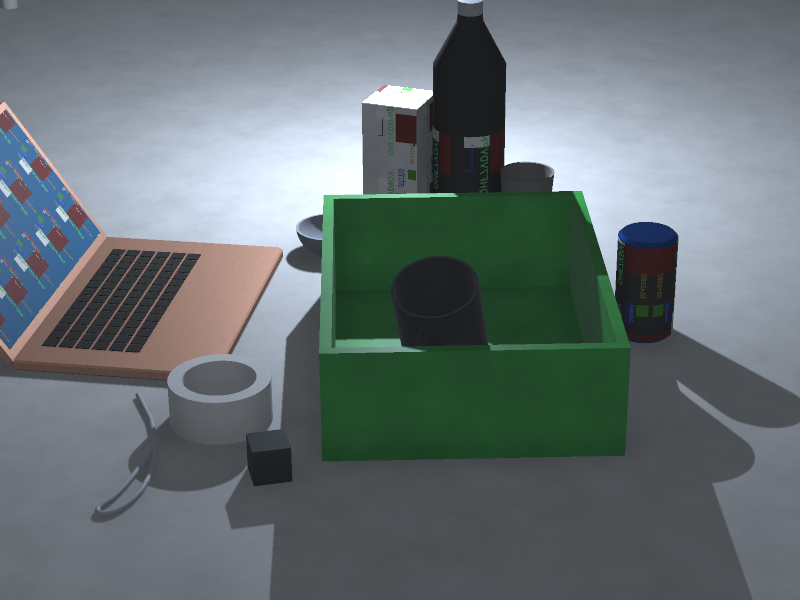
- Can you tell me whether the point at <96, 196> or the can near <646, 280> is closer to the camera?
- The can near <646, 280>.
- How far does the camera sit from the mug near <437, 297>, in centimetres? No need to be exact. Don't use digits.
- One hundred eighty-eight centimetres.
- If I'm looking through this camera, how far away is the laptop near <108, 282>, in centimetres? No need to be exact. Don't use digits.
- Two hundred fifteen centimetres.
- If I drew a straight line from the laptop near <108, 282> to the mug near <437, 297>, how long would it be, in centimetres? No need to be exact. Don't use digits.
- Forty-seven centimetres.
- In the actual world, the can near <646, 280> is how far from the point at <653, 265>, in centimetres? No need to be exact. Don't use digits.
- Two centimetres.
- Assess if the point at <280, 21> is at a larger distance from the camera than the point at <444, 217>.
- Yes.
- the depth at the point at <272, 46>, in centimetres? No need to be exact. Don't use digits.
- Three hundred one centimetres.
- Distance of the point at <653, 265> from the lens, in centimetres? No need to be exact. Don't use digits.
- One hundred ninety-eight centimetres.
